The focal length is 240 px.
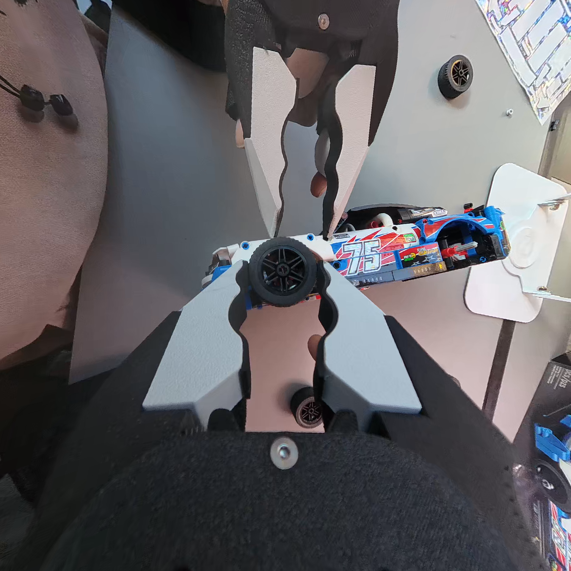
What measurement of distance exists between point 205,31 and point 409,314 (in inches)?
15.40

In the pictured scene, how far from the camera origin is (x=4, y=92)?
15.2 centimetres

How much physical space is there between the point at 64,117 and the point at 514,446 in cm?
75.0

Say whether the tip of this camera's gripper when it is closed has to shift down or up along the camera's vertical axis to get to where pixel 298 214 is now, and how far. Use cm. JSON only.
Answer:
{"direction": "up", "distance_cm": 6.9}

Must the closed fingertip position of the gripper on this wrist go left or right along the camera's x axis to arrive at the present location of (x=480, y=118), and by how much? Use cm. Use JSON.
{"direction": "right", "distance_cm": 27.2}

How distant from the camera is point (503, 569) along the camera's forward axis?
3.7 cm

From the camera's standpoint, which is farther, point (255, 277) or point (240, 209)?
point (240, 209)

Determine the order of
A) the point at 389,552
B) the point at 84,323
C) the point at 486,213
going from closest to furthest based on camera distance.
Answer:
the point at 389,552 < the point at 486,213 < the point at 84,323

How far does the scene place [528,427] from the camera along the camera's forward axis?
0.421 metres

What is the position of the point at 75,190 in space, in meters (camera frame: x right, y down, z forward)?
(-0.172, -0.078, 0.197)

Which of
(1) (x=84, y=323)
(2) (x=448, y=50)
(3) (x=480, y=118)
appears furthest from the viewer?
(3) (x=480, y=118)

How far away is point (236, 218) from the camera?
26.5cm

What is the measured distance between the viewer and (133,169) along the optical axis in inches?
9.23

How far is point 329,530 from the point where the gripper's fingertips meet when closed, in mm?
126

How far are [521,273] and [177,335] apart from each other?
1.664 ft

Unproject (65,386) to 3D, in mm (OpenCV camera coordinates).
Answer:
(-216, 99, 235)

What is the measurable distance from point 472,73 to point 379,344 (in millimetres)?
423

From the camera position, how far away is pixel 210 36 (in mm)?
225

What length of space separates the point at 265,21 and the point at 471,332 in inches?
17.52

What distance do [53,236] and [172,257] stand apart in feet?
0.299

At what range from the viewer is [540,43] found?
1.133 feet

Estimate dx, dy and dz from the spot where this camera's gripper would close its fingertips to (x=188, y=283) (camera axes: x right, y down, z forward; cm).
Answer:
(-10.5, 1.2, 10.7)

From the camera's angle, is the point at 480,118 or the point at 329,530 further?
the point at 480,118

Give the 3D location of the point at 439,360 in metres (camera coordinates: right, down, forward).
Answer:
(0.234, 0.114, 0.364)

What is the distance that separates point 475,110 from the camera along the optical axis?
0.330 meters

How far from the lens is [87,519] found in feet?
0.135

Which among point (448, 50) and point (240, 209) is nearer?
point (240, 209)
